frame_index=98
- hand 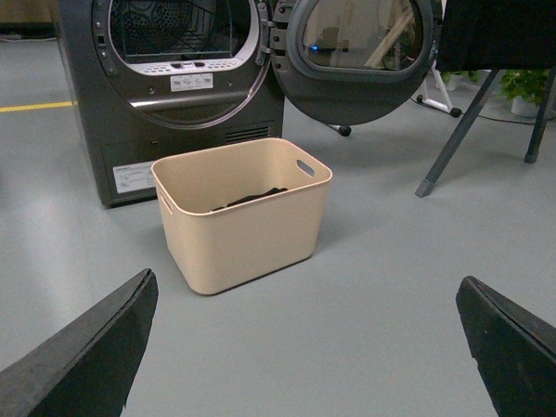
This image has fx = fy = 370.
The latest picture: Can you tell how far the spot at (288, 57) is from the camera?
roughly 1.022 m
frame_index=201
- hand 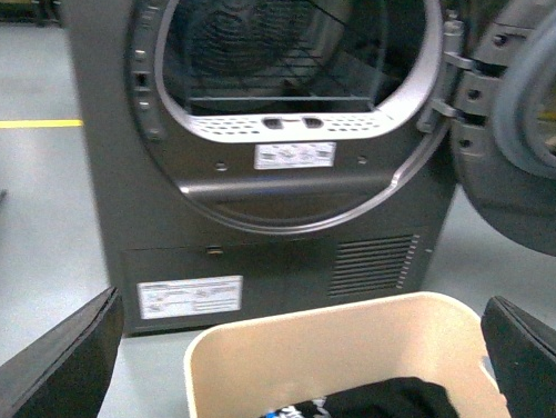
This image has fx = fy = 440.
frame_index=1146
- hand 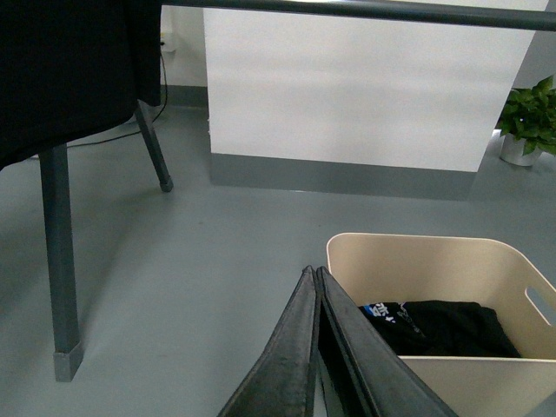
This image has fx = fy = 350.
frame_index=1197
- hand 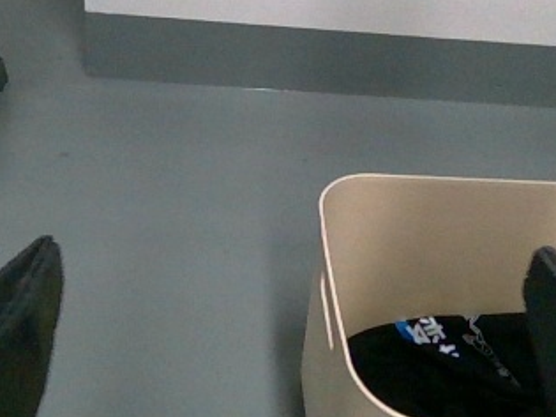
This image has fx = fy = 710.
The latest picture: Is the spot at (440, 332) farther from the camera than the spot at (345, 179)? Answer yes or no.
yes
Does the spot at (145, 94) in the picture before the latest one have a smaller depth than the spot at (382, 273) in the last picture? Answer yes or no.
yes
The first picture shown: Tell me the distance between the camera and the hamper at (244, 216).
roughly 0.753 m
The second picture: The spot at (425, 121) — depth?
roughly 0.676 m
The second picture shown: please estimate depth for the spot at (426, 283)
roughly 0.938 m
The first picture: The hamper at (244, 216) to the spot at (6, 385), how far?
roughly 0.694 m
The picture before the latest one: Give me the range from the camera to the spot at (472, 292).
roughly 0.714 m
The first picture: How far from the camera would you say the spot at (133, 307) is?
roughly 0.084 m
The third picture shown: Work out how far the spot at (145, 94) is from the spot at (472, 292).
roughly 0.728 m
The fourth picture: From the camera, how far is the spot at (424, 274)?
roughly 0.740 m
